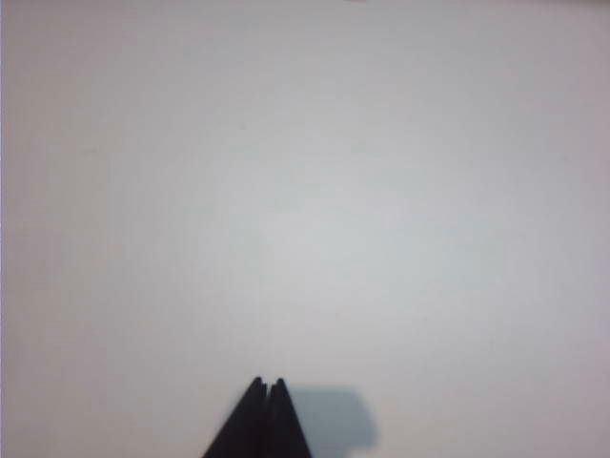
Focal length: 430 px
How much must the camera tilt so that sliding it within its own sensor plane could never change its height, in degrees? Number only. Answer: 31
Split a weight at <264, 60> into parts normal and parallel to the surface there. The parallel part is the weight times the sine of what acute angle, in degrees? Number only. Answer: 0
